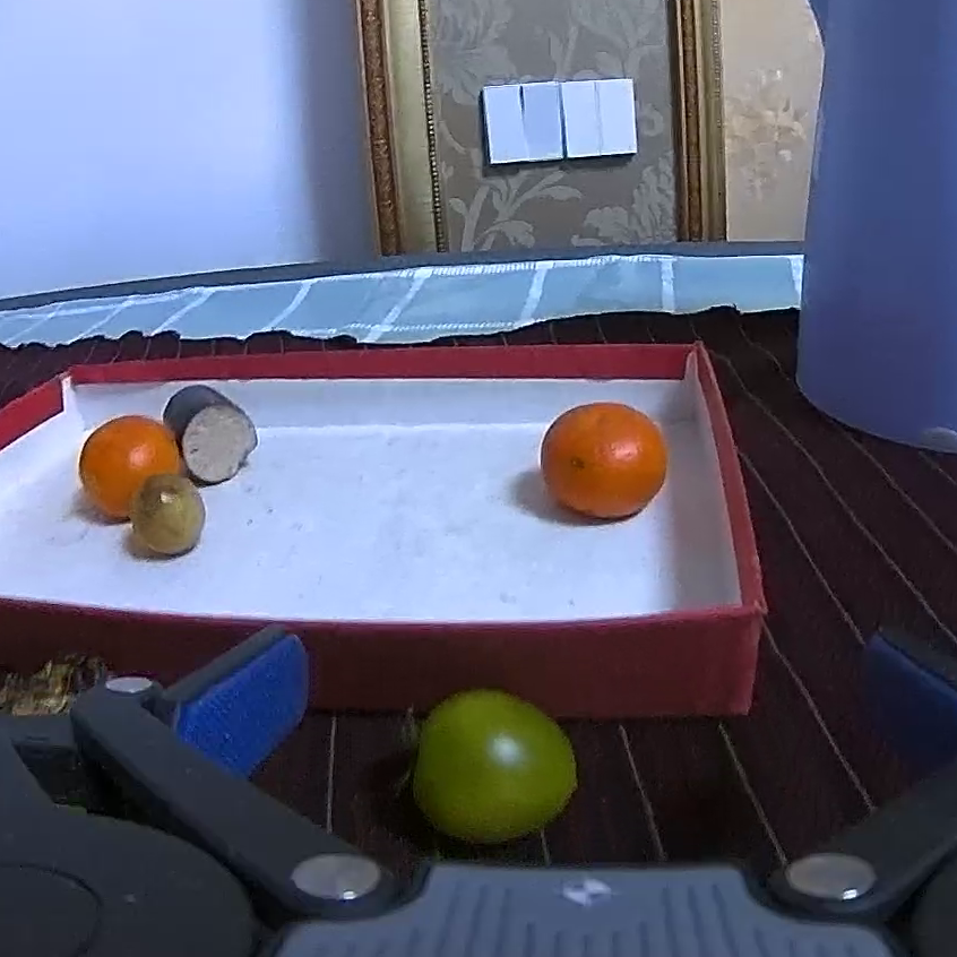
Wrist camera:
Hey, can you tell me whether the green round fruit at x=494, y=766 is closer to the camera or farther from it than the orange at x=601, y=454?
Closer
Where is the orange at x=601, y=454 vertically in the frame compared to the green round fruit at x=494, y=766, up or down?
Up
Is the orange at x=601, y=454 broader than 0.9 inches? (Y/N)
Y
